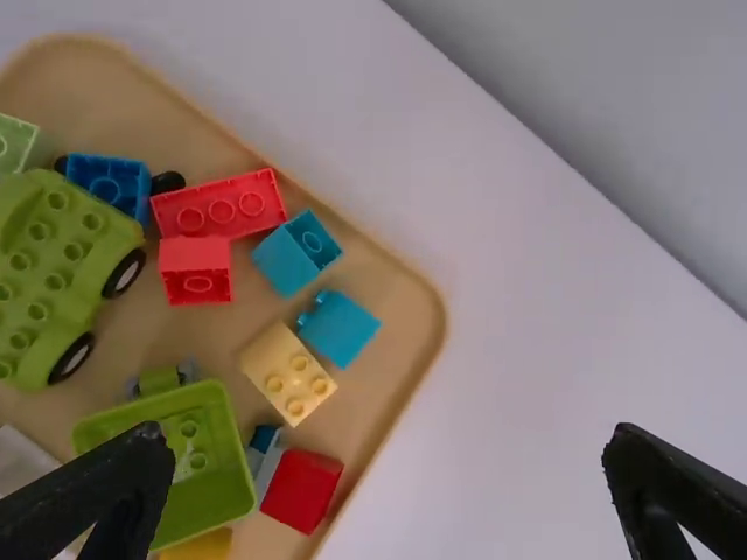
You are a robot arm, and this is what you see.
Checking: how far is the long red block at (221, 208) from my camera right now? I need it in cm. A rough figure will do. 24 centimeters
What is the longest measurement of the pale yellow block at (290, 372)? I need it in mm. 49 millimeters
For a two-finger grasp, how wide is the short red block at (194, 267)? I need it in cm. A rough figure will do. 3 centimeters
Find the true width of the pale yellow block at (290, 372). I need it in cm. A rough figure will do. 3 centimeters
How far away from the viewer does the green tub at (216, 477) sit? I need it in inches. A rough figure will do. 8 inches
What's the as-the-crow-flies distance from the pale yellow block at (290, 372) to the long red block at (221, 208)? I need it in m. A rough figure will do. 0.09 meters
